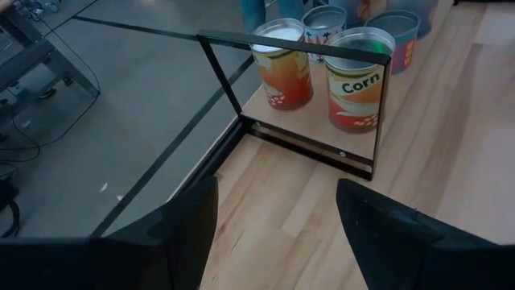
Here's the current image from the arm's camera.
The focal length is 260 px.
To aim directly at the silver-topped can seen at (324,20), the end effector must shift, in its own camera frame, up.
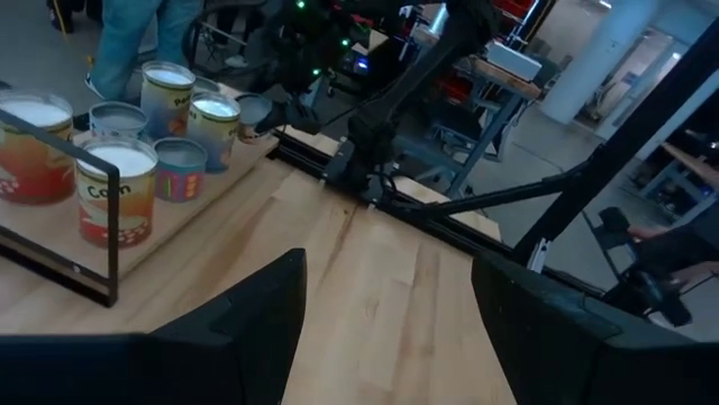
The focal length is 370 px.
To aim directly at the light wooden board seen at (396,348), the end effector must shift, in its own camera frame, down.
